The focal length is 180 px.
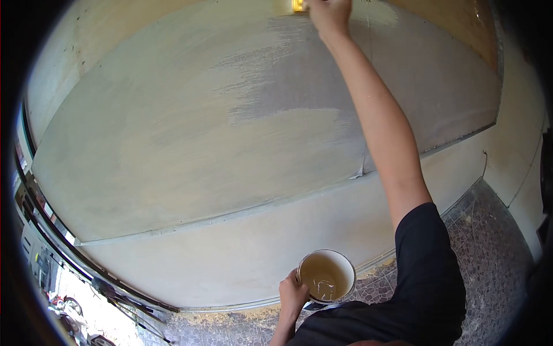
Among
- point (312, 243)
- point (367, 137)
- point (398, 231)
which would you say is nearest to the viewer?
point (398, 231)

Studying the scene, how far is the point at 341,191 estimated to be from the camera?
1.981 ft

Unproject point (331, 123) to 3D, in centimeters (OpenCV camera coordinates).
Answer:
(12.9, -13.3, 45.1)

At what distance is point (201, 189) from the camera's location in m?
0.48

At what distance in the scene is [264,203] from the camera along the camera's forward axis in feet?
1.88

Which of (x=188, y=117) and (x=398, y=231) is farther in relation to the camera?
(x=188, y=117)

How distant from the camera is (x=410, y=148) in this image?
0.22 m

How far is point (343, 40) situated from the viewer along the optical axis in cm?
20.7

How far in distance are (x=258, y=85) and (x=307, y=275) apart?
640mm

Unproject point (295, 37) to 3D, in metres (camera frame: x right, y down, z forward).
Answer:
(0.024, -0.291, 0.297)

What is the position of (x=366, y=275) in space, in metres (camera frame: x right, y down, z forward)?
(0.738, 0.914, 1.268)

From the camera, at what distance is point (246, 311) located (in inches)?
46.57

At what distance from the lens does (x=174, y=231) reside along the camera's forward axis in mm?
526

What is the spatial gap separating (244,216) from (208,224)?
13.1 centimetres

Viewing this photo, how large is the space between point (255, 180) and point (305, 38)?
1.301ft

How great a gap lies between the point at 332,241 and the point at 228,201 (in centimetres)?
52.4

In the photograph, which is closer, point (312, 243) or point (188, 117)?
point (188, 117)

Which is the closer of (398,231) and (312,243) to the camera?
(398,231)

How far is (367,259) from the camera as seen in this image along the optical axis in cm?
145.5

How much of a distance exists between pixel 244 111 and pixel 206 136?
10.9 cm

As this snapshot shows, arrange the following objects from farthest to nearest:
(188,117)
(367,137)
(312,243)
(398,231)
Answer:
(312,243)
(188,117)
(367,137)
(398,231)

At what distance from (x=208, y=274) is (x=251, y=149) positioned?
70.3cm

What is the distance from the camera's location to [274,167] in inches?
19.60
